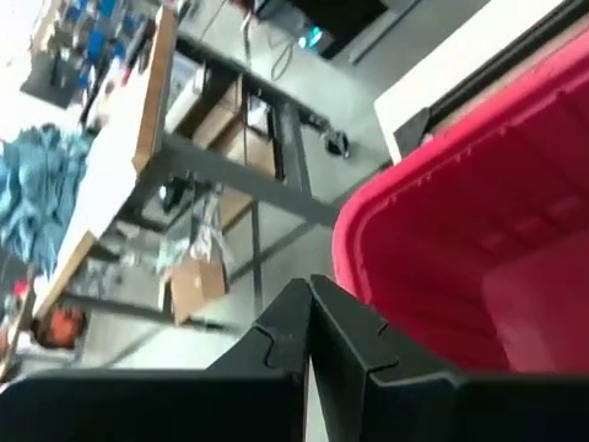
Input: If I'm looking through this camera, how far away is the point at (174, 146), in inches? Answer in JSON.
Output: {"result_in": 44}
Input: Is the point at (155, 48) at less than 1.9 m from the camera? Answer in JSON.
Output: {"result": true}
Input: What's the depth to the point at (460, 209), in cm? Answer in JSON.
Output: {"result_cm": 32}
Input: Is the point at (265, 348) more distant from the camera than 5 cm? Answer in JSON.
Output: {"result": true}
